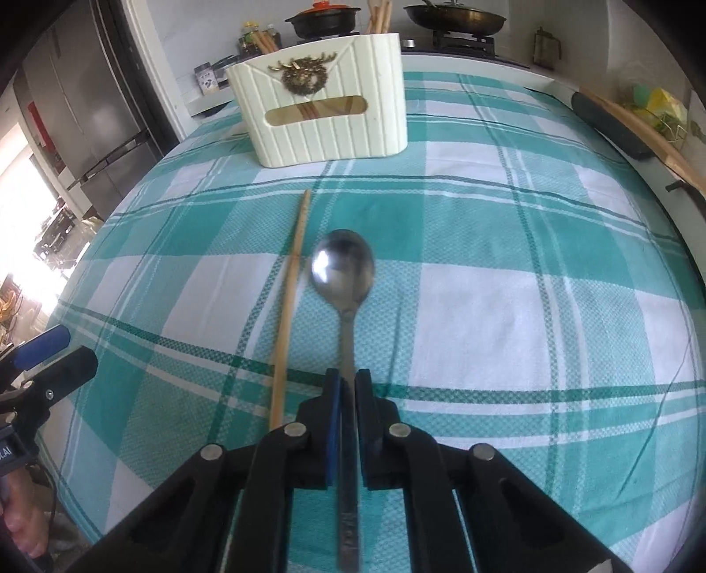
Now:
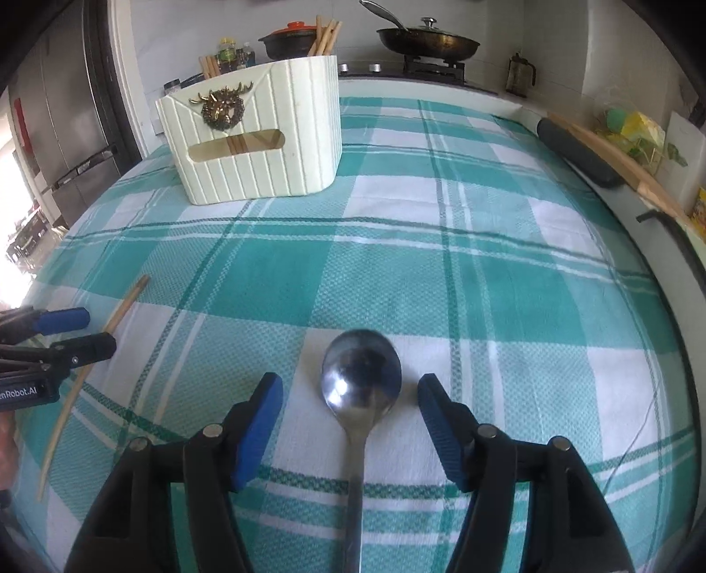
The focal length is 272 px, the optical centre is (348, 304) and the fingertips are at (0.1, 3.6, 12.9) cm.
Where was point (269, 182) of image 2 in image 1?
[350, 144]
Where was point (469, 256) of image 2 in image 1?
[537, 210]
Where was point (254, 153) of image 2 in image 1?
[337, 117]
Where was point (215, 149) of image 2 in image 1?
[292, 114]
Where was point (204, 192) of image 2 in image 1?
[281, 155]
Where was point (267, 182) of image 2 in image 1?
[347, 144]
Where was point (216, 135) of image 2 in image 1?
[297, 100]
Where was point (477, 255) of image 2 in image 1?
[543, 210]
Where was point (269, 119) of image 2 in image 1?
[352, 86]
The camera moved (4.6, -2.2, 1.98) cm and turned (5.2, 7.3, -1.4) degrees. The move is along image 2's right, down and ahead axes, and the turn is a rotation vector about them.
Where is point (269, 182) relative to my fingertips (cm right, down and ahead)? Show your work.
Match in image 1: (350, 144)
Lens distortion: too large to triangulate
Depth by eye ≈ 21.7 cm
Right of the camera ≈ -7.0 cm
Down from the camera ≈ -10.9 cm
From the fingertips = (right, down, depth) − fingertips = (-7.0, -10.9, 21.7) − (0.1, 3.6, 12.9) = (-7.1, -14.5, 8.8) cm
Between the fingers? no
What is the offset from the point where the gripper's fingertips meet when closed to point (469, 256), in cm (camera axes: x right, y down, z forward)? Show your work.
Match in image 1: (537, 210)
Lens distortion: too large to triangulate
Depth by eye ≈ 17.4 cm
Right of the camera ≈ 8.4 cm
Down from the camera ≈ -3.4 cm
From the fingertips = (right, down, depth) − fingertips = (8.4, -3.4, 17.4) − (0.1, 3.6, 12.9) = (8.3, -7.0, 4.5) cm
Between the fingers? no
